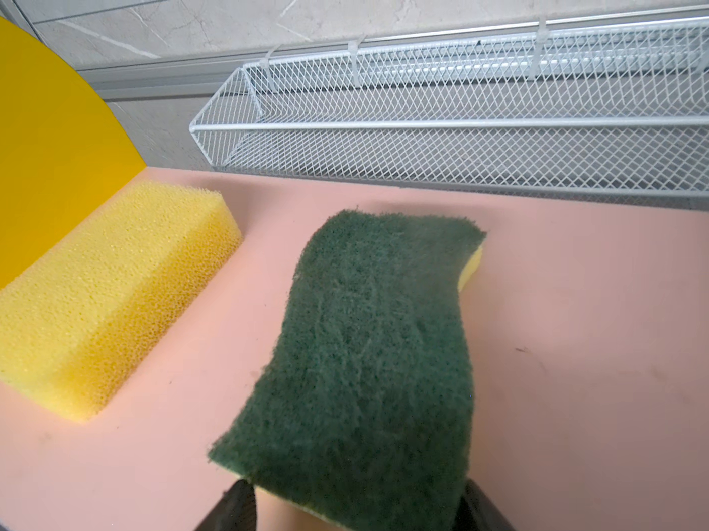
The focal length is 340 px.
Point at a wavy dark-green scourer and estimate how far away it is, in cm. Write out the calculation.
Position in the image: (364, 354)
Endpoints: (318, 517), (458, 217)
Size in the image = sqrt((458 - 318)^2 + (517 - 217)^2) = 331 px
Actual size: about 10.9 cm
Depth = focal length * actual size / size in the image = 340 * 10.9 / 331 = 11.2 cm
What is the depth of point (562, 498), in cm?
9.5
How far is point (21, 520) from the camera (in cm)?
11.7
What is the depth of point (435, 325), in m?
0.107
